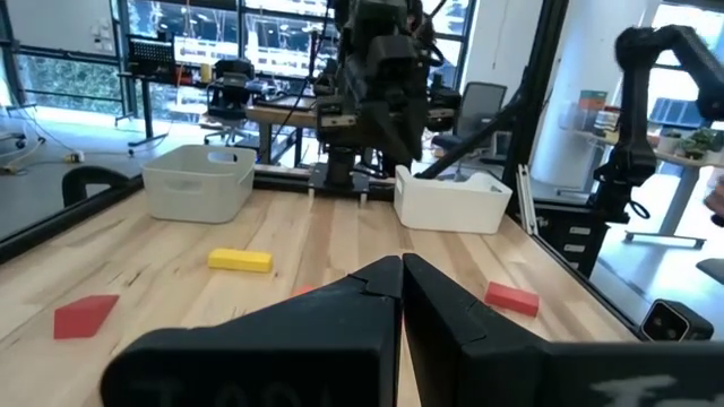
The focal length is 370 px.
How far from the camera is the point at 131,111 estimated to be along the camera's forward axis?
13.017ft

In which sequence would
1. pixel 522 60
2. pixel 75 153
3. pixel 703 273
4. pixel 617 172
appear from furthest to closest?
pixel 522 60
pixel 75 153
pixel 703 273
pixel 617 172

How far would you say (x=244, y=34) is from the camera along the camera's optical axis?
12.171 feet

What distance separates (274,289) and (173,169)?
36.9 centimetres

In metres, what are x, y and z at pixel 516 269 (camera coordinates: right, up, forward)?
(0.224, -0.093, 0.543)

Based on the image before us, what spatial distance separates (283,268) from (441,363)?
1.386 ft

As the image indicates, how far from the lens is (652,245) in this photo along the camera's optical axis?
123.50 inches

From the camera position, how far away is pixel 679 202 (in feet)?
10.494

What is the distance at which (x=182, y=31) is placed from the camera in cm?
365.9

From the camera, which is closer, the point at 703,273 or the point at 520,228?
the point at 520,228

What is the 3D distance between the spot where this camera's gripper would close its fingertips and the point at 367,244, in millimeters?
455

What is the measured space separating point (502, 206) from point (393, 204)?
0.217 metres

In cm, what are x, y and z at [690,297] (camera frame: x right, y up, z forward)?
(209.3, -58.6, 233.7)

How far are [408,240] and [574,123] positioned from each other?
4010 millimetres

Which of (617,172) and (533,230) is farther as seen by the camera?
(617,172)

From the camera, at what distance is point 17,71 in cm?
380.4

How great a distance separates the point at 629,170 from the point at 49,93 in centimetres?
516.1

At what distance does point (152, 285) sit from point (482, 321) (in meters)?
0.428

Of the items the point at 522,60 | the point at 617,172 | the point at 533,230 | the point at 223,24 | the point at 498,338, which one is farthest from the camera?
the point at 522,60

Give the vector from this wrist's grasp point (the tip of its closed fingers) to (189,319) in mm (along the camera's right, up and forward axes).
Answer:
(-183, -91, 248)

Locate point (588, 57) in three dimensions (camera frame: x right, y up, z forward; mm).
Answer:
(2276, 1532, 3705)

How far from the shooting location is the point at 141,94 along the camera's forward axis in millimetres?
3860

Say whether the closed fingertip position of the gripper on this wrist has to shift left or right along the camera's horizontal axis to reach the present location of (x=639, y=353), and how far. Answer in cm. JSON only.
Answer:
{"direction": "right", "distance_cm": 1.6}

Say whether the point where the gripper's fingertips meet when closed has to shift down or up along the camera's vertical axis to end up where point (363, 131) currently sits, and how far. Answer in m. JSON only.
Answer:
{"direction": "up", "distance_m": 0.108}

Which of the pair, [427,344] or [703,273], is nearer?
[427,344]

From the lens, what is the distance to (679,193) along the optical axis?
10.468 feet

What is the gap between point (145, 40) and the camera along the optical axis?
356.5cm
